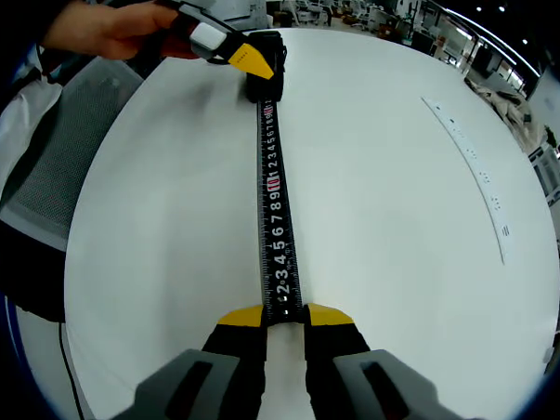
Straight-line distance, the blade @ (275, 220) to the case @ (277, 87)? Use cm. 15.9 centimetres
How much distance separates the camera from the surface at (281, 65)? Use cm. 17.7 centimetres
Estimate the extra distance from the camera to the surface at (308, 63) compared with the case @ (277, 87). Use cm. 7.9 centimetres
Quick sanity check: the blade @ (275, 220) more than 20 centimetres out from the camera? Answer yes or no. no
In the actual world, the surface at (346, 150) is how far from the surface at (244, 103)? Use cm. 14.0 centimetres
